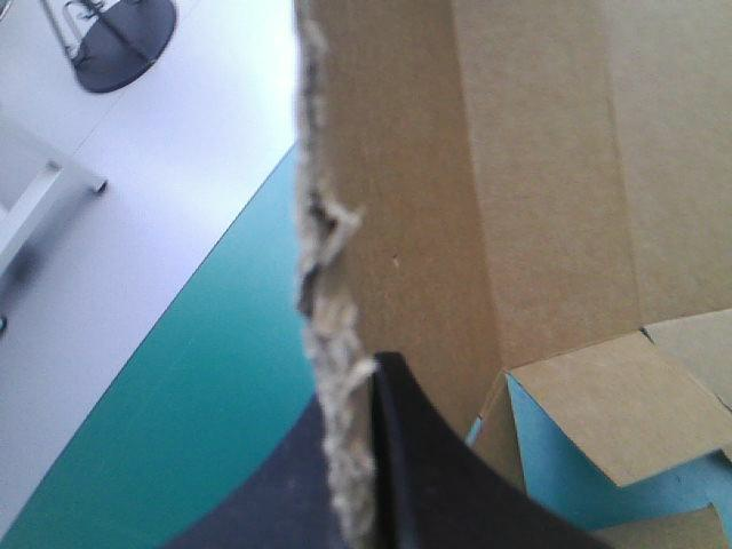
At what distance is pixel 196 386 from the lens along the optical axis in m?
0.55

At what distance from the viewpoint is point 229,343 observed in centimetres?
55.6

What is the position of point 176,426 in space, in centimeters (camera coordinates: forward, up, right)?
(54.3, -17.2, -17.6)

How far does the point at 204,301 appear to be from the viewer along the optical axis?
0.59 m

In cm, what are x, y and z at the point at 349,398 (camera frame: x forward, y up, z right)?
(9.6, -2.6, -0.2)

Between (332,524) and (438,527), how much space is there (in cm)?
1.1

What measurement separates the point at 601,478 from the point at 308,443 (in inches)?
14.66

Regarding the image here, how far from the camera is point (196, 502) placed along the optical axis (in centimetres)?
50.3

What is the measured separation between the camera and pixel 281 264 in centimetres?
56.8

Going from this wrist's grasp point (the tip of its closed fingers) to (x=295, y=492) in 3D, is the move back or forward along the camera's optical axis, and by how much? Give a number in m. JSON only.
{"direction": "back", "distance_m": 0.050}

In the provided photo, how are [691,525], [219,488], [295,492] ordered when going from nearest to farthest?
[295,492] < [691,525] < [219,488]

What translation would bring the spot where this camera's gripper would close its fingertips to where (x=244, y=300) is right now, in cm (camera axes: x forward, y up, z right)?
(45.0, -2.3, -12.0)

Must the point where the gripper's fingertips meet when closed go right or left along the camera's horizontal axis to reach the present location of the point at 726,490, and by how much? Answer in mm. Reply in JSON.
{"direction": "right", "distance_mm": 228}

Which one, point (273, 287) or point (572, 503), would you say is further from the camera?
point (273, 287)

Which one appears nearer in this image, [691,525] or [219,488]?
[691,525]

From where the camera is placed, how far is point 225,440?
20.28 inches

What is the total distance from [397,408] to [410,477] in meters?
0.02

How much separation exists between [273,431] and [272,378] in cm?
4.8

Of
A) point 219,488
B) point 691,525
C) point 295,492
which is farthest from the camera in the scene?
point 219,488

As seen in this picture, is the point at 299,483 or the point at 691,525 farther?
the point at 691,525

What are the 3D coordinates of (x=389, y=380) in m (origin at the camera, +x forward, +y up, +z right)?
(0.102, -0.024, 0.005)

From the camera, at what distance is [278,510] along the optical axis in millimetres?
65

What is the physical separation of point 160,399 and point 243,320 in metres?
0.11

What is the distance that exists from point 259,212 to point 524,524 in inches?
22.36

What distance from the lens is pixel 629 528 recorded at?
366 millimetres

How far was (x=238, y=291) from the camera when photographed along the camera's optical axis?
578 millimetres

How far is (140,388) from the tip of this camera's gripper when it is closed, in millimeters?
525
